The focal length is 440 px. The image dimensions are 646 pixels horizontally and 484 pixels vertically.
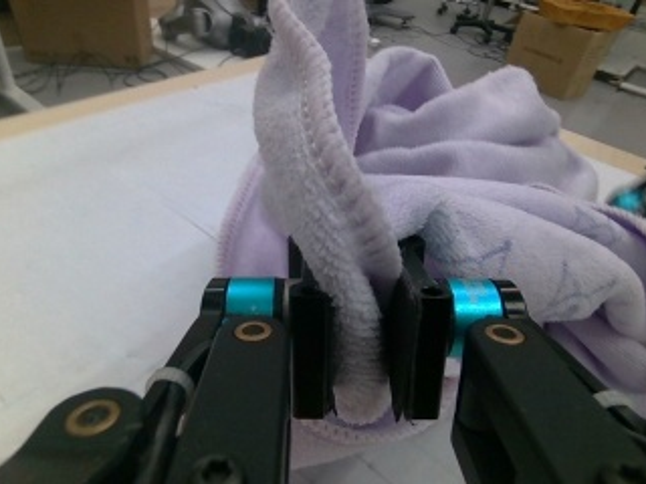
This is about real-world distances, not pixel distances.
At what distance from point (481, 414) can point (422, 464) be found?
0.116 meters

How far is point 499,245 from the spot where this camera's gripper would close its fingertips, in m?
0.042

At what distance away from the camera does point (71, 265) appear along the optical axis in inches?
8.73

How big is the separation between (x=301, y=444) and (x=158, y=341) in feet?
0.344

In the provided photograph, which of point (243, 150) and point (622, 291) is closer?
point (622, 291)

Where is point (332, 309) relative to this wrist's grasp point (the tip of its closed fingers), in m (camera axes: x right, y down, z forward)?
(-0.004, 0.006, -0.029)

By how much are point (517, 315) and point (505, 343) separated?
13 mm

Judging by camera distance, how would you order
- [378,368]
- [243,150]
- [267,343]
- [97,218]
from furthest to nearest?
1. [243,150]
2. [97,218]
3. [378,368]
4. [267,343]

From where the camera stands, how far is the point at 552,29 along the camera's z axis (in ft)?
7.728

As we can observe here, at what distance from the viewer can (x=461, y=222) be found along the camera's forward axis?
113 millimetres

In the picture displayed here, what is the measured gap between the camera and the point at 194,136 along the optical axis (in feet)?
1.120

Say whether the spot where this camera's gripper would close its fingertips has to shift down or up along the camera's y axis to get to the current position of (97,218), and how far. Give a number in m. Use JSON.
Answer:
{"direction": "up", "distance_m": 0.021}

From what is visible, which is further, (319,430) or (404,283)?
(319,430)

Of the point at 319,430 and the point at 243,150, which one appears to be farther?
the point at 243,150

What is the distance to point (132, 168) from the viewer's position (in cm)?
29.7

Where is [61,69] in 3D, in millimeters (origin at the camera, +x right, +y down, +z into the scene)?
(-1199, -792, 1957)

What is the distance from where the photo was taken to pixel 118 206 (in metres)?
0.263

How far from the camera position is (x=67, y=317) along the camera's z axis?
197mm

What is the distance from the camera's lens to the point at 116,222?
0.252m

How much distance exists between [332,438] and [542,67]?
2.841 m

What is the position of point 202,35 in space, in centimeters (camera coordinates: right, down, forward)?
(-62.9, -108.3, 226.5)

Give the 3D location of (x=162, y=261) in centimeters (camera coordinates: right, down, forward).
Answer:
(-8.7, 1.0, 23.4)

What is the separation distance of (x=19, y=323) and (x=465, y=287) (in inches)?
7.79

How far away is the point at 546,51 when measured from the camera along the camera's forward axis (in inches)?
95.14

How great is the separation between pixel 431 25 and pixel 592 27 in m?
1.374

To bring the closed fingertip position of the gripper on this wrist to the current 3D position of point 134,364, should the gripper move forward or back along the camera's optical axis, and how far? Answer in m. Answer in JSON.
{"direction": "forward", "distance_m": 0.071}

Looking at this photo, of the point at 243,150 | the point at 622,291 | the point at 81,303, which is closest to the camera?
the point at 622,291
